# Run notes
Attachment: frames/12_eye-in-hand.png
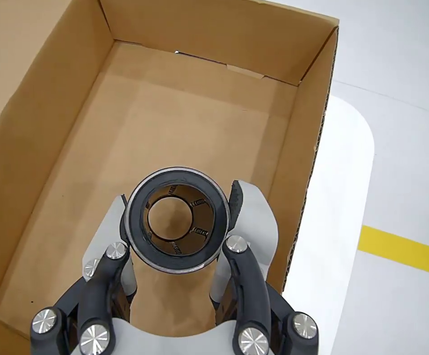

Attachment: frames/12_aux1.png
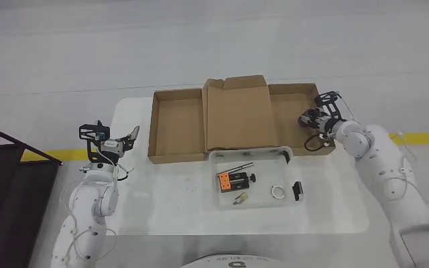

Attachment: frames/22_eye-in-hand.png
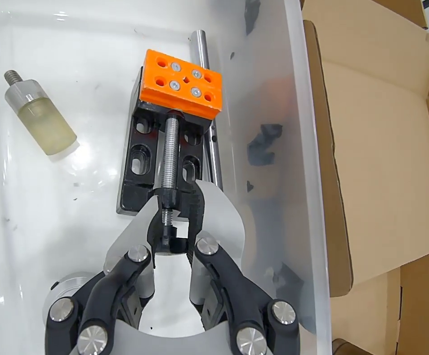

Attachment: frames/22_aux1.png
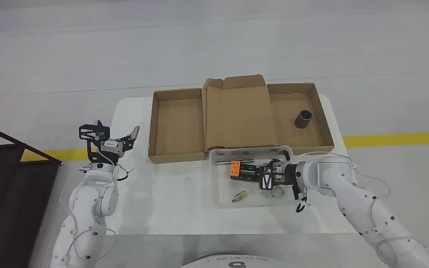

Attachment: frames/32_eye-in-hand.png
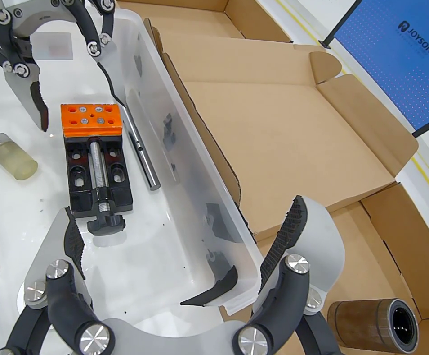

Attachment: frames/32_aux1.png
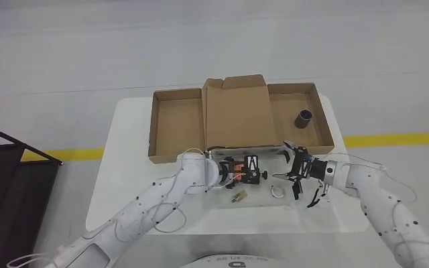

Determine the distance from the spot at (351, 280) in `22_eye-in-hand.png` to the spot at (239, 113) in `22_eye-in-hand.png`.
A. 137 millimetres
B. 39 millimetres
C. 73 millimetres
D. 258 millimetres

A.

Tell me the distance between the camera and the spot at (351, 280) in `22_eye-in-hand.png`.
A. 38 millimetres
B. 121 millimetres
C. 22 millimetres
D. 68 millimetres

B.

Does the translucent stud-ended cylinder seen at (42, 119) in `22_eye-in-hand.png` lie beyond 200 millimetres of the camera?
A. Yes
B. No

B.

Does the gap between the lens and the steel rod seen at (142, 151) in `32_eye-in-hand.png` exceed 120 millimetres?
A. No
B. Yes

B.

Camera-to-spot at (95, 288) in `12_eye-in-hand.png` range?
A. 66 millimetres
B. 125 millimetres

A.

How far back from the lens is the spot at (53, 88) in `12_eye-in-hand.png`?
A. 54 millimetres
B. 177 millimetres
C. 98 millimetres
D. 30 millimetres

B.

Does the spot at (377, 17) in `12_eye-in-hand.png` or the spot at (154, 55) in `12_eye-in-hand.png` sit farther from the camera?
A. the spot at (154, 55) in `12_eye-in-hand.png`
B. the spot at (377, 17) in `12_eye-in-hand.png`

B.

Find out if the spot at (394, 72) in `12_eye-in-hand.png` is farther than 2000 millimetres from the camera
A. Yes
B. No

B.

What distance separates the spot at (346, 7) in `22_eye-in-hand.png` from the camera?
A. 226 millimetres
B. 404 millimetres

A.

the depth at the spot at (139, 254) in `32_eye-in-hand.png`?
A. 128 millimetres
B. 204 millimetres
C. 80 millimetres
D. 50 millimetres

B.

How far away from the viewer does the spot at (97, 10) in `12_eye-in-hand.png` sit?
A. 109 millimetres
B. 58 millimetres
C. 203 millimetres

C.

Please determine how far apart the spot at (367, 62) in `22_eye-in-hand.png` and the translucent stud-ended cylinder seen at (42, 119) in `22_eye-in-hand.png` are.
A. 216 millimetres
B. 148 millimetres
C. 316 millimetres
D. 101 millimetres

C.

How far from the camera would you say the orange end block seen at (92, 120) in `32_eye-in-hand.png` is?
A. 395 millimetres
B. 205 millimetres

B.

